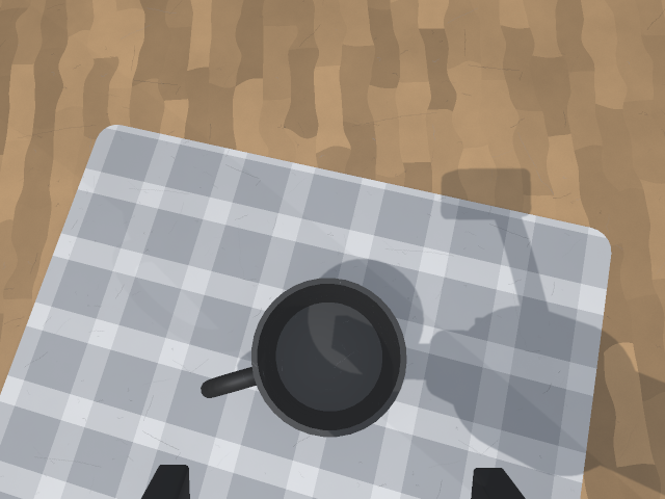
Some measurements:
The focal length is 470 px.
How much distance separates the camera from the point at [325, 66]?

36.9 cm

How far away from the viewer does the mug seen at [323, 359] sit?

31.4 cm

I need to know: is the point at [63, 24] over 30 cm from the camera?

yes

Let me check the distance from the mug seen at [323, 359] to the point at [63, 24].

34.6 cm

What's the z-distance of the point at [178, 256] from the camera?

33.3 cm

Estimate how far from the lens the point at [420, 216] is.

34.0 cm

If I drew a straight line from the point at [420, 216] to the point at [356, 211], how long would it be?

4.5 cm

